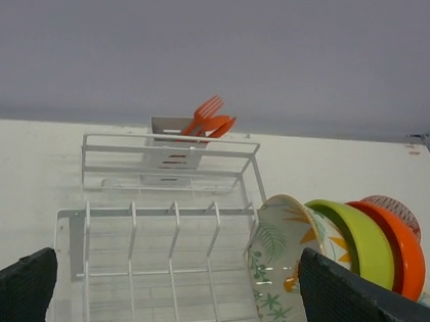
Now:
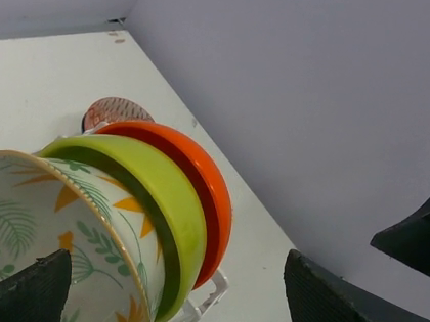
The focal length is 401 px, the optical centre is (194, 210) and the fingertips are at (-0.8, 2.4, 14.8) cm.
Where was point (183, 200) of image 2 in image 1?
[378, 254]
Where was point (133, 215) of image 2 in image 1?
[339, 248]
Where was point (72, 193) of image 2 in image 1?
[313, 232]
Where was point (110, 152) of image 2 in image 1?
[340, 213]
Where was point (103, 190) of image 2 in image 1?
[326, 228]
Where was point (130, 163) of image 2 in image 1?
[349, 221]
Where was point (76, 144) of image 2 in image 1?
[324, 204]
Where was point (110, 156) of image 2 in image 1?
[339, 215]
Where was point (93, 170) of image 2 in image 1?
[326, 218]
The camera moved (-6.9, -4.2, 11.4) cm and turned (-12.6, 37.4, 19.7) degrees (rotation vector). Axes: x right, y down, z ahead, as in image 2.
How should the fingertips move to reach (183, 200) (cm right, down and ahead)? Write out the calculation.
Match in image 1: (378, 254)
Lens distortion: small
Corrected for the turn = (378, 254) rotated by (12.6, -37.4, -19.7) degrees = (96, 148)
Shift in x = 96 - 183 = -87 px
Pixels from centre = 96 - 194 = -98 px
Depth = (focal length * move right - pixels from centre * move ahead) / shift = (401 * (-6.9) - (-98) * 11.4) / (-87) = (-2766.9 - (-1117.2)) / (-87) = -1649.7 / (-87) = 19.0 cm
Right of the camera = (x - centre x) * depth / focal length = (183 - 194) * 19.0 / 401 = -0.5 cm
Down from the camera = (y - centre y) * depth / focal length = (200 - 210) * 19.0 / 401 = -0.5 cm
Offset = (right, down, depth) - fingertips = (-0.5, -0.5, 19.0) - (-0.8, 2.4, 14.8) = (0.3, -2.9, 4.2) cm
Would closing now pinch that exact spot? no
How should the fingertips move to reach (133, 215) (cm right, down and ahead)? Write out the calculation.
Match in image 1: (339, 248)
Lens distortion: small
Corrected for the turn = (339, 248) rotated by (12.6, -37.4, -19.7) degrees = (60, 153)
Shift in x = 60 - 133 = -73 px
Pixels from centre = 60 - 194 = -134 px
Depth = (focal length * move right - pixels from centre * move ahead) / shift = (401 * (-6.9) - (-134) * 11.4) / (-73) = (-2766.9 - (-1527.6)) / (-73) = -1239.3 / (-73) = 17.0 cm
Right of the camera = (x - centre x) * depth / focal length = (133 - 194) * 17.0 / 401 = -2.6 cm
Down from the camera = (y - centre y) * depth / focal length = (215 - 210) * 17.0 / 401 = 0.2 cm
Offset = (right, down, depth) - fingertips = (-2.6, 0.2, 17.0) - (-0.8, 2.4, 14.8) = (-1.8, -2.2, 2.2) cm
Would closing now pinch that exact spot? no
